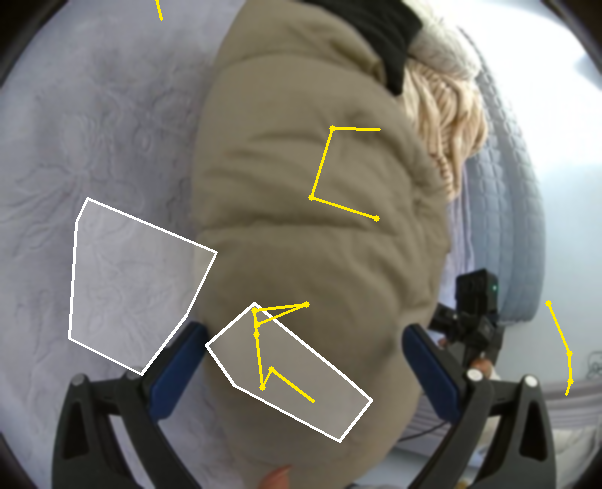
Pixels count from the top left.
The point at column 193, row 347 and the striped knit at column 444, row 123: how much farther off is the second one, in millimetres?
359 mm

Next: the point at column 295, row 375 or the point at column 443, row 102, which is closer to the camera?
The point at column 295, row 375

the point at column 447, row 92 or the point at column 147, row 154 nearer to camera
The point at column 147, row 154

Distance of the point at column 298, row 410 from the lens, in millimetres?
97 mm

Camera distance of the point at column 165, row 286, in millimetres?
122 mm

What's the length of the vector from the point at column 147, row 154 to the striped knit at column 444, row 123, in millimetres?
617 mm

